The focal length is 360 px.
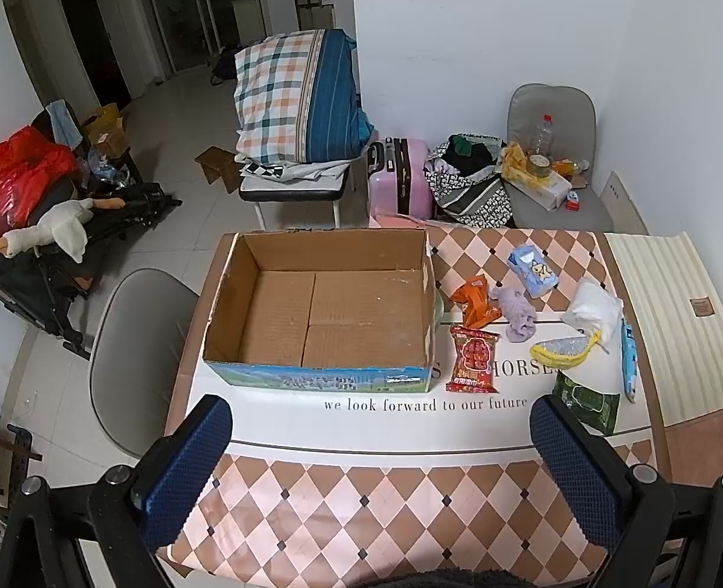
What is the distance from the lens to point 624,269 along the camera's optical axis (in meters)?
0.64

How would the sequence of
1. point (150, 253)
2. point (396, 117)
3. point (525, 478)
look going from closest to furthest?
point (525, 478) < point (396, 117) < point (150, 253)

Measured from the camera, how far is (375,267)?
2.221 ft

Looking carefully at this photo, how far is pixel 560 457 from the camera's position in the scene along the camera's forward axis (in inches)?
3.48

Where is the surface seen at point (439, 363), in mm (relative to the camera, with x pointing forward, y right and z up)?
(575, 126, -114)

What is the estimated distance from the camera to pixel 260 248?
0.65 metres

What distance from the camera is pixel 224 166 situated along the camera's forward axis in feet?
6.13

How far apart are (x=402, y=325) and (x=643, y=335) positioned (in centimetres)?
48.8

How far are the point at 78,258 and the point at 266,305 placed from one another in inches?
49.83

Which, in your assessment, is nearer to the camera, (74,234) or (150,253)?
(74,234)

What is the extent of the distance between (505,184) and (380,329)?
917 millimetres

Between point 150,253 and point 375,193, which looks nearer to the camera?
point 375,193

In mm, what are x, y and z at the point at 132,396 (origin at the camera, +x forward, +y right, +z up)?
(524, -402, -179)

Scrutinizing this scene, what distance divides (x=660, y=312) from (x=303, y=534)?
79.0cm

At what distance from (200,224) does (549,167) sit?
1730 mm

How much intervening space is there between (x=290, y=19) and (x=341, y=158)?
9.165 ft

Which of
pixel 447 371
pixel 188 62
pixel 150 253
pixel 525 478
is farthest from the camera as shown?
pixel 188 62

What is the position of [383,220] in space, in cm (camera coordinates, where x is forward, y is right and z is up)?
(127.1, 7.9, 25.9)

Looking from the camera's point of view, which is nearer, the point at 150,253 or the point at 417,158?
the point at 417,158

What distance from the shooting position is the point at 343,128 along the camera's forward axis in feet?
3.98

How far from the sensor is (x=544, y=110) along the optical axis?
1.09m

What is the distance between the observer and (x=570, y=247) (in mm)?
684

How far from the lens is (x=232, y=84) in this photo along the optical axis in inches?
116.45
